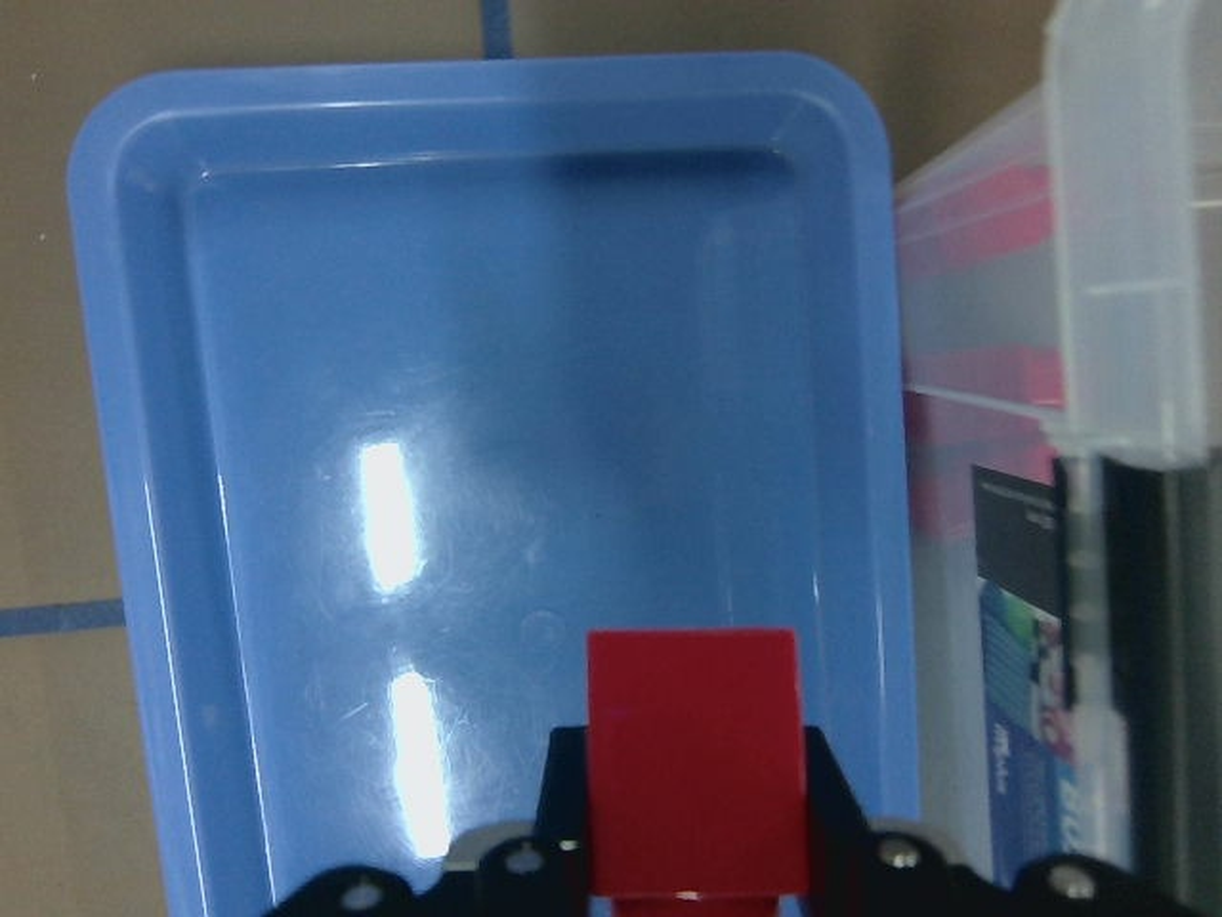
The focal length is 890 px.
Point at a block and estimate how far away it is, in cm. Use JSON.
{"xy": [692, 755], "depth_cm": 13.7}
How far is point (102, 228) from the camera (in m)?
0.271
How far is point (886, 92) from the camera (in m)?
0.328
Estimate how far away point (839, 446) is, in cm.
32.2
